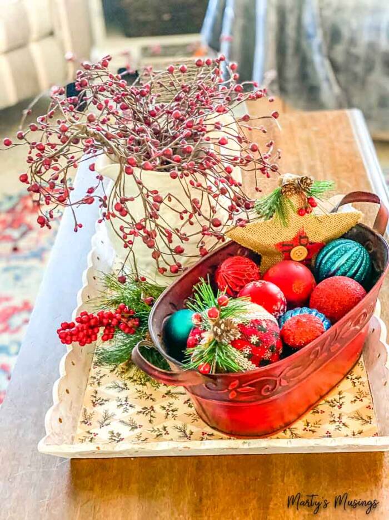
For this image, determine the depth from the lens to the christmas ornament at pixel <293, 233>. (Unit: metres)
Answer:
Roughly 1.087m.
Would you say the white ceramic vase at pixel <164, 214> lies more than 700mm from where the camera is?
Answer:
Yes.
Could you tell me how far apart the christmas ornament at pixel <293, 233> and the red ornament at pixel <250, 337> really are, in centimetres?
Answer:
Roughly 18.8cm.
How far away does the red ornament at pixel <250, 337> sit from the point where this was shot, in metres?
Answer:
Roughly 0.952m.
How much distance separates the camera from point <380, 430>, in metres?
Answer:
Roughly 1.008m.
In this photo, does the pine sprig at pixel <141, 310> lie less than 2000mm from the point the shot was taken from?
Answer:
Yes.
